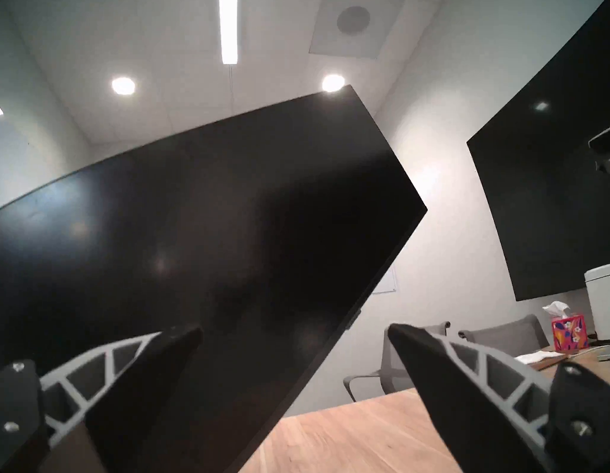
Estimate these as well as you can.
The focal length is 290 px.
distance from camera to pixel (180, 111)	2.61m.
camera depth of pixel (109, 204)	0.28m.
nearer to lens (pixel (453, 174) / pixel (143, 135))	Pixel (453, 174).
Euclidean distance pixel (109, 204) to pixel (180, 111)	2.77m.
